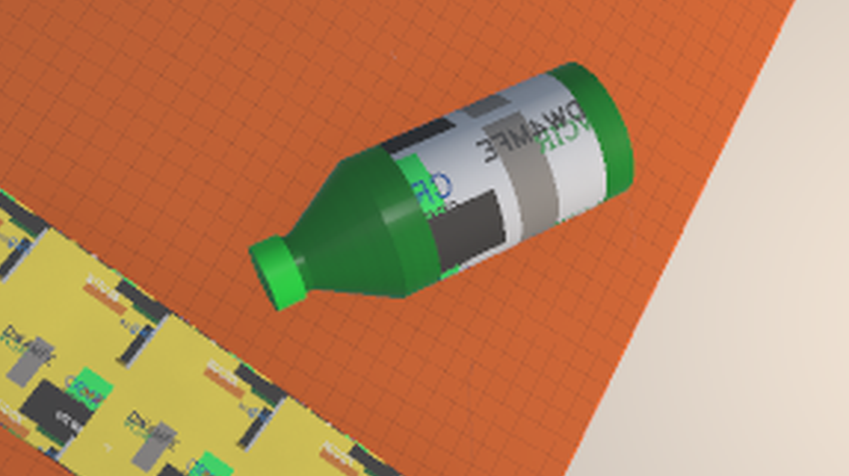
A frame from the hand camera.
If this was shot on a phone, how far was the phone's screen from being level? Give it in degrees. 14°
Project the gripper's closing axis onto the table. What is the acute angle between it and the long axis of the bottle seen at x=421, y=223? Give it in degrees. 26°
